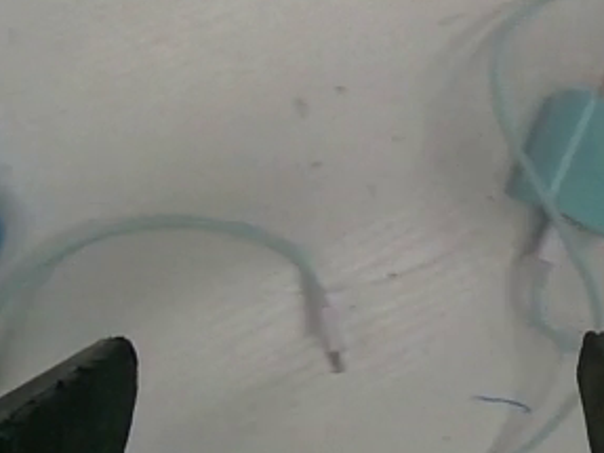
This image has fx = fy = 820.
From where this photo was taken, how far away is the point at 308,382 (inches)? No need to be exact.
~12 in.
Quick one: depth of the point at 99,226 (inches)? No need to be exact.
~11 in.
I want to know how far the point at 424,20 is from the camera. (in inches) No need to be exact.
~11 in.
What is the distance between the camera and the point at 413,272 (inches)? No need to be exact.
~12 in.
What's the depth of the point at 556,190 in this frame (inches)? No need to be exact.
~11 in.
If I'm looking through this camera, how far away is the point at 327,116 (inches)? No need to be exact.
~11 in.
